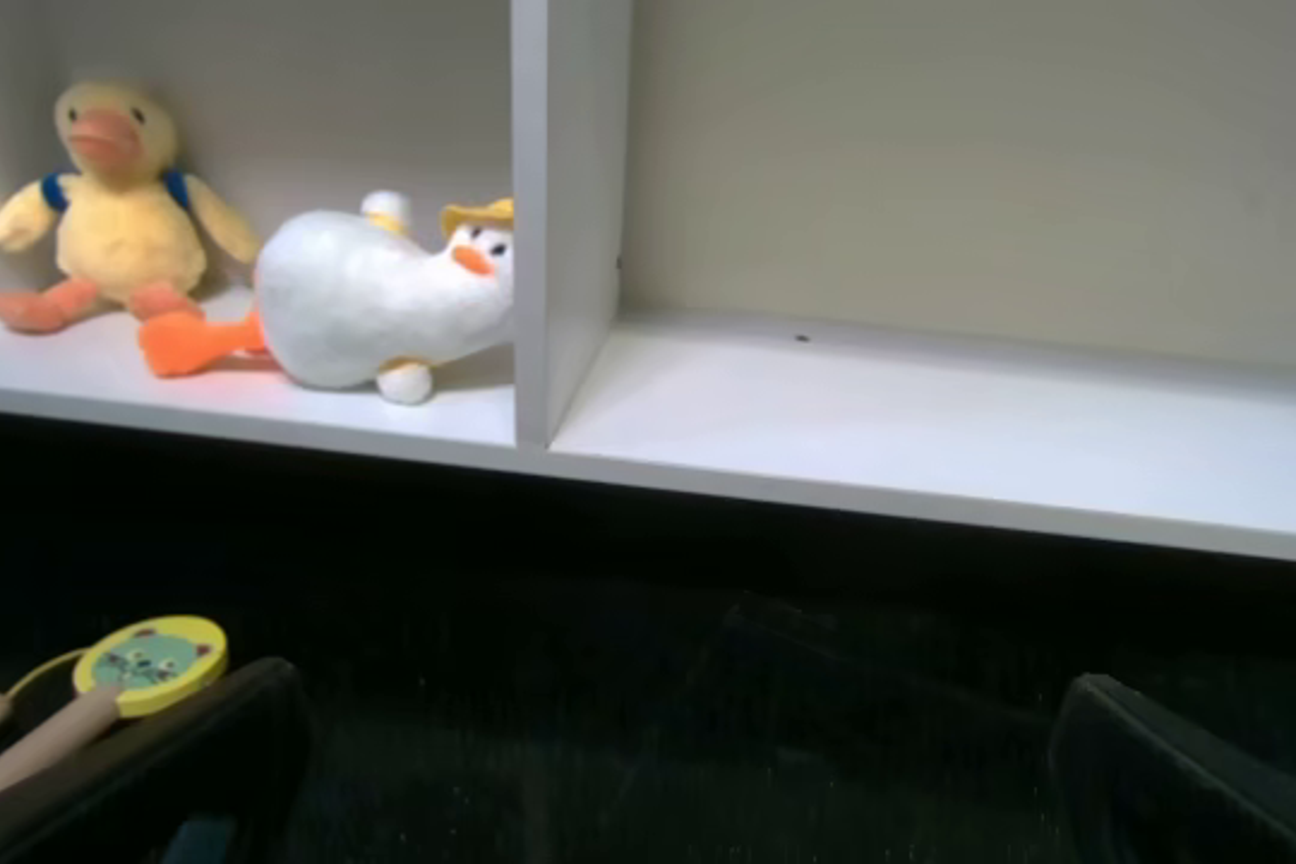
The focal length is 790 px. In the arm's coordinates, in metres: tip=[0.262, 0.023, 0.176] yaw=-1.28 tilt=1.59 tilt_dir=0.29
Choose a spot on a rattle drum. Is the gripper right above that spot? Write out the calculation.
Rattle drum: at (97, 685)
Going straight down, the gripper lands: below the image
Gap right in the image ≈ -0.206 m
Gap up in the image ≈ 0.132 m
Image right, in the arm's axes = (cos(yaw), sin(yaw)) = (cos(-1.28), sin(-1.28)) = (0.287, -0.958)
Image up, in the arm's axes = (-sin(yaw), cos(yaw)) = (0.958, 0.287)
Move = gap right * image right + gap up * image up = -0.206 * (0.287, -0.958) + 0.132 * (0.958, 0.287) = (0.067, 0.235) m
New position = tip + move = (0.262, 0.023) + (0.067, 0.235) = (0.329, 0.258) m
Length of the move = sqrt(0.067^2 + 0.235^2) = 0.244 m
Lined up (within 0.02 m)? 0.244 >= 0.02, so no
